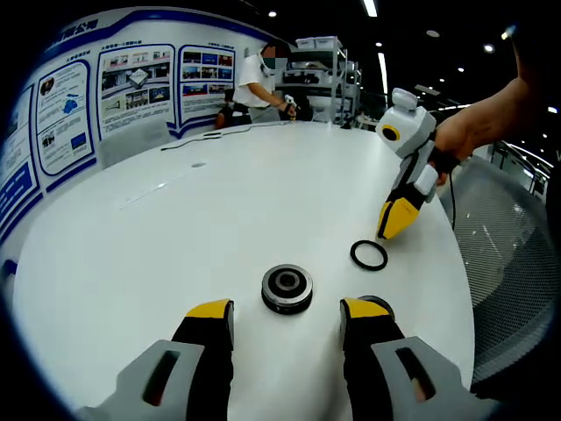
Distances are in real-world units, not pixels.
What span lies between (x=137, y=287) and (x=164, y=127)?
3.461ft

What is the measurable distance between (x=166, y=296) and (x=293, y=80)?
9.201ft

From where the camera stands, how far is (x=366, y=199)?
30.9 centimetres

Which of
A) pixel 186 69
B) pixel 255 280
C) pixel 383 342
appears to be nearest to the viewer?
pixel 383 342

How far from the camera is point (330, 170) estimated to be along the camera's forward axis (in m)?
0.42

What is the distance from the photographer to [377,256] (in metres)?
0.19

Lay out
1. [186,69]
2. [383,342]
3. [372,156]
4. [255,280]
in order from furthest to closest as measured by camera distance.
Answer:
[186,69], [372,156], [255,280], [383,342]

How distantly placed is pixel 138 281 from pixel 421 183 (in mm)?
323

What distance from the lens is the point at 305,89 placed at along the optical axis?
2197 millimetres

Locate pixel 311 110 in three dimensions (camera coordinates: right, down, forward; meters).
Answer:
(0.355, -1.351, 2.107)

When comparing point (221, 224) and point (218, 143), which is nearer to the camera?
point (221, 224)

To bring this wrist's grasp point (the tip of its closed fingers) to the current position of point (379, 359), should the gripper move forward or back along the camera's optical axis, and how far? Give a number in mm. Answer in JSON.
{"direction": "back", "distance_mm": 69}

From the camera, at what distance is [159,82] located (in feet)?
4.25

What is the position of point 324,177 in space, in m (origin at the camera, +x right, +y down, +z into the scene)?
(0.086, -0.079, 0.382)

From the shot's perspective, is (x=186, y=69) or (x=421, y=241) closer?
(x=421, y=241)

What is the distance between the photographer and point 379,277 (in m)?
0.17

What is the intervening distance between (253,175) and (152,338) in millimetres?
339

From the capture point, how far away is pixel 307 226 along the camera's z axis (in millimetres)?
239

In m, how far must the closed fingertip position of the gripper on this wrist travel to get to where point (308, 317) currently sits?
0.04

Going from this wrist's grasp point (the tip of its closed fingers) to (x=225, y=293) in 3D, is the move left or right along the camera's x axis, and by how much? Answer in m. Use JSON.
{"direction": "left", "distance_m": 0.056}

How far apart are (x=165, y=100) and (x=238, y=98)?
1030mm

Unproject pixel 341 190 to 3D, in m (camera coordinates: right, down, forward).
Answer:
(0.106, -0.045, 0.331)

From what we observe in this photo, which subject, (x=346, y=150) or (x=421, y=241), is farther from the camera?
(x=346, y=150)

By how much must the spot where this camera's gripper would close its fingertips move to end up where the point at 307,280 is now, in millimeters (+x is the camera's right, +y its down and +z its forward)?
(16, -5, 31)

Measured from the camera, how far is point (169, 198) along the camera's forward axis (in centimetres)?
29.4

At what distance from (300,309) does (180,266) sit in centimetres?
13.1

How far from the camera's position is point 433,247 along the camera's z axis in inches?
7.84
